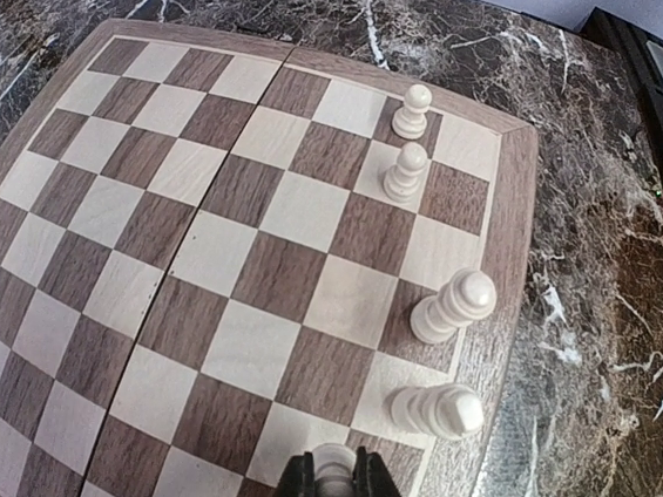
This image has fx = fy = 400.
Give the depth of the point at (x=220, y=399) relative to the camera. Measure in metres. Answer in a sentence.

Relative to the camera, the point at (x=220, y=399) sits at a depth of 0.137 m.

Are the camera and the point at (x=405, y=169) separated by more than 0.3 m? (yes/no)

No.

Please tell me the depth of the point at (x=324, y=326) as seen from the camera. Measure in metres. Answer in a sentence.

The image puts the point at (x=324, y=326) at a depth of 0.150 m.

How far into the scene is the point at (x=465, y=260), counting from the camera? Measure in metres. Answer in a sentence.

Relative to the camera, the point at (x=465, y=260) sits at a depth of 0.164 m.

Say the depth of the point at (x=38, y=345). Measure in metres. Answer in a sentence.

The camera depth at the point at (x=38, y=345) is 0.137 m.

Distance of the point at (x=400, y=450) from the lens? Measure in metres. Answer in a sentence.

The range from the camera to the point at (x=400, y=450) is 0.134 m.

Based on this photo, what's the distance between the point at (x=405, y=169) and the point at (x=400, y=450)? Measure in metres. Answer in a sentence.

The distance of the point at (x=405, y=169) from the point at (x=400, y=450) is about 0.107 m.

